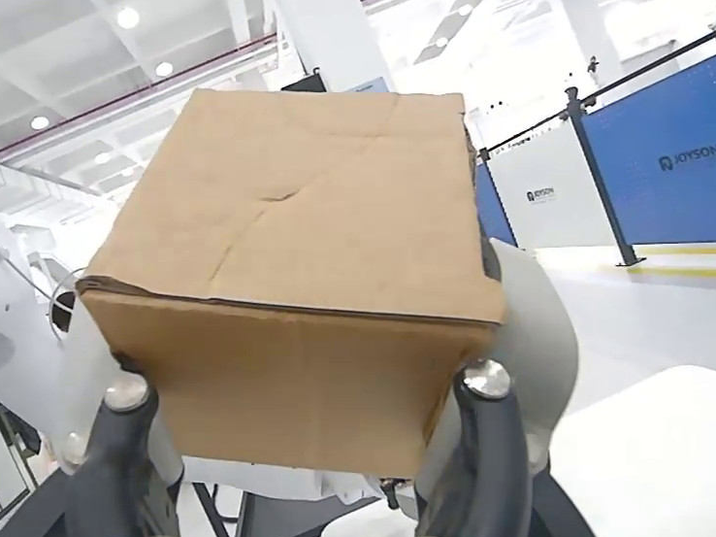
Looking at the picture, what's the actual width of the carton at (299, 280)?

Roughly 77 millimetres

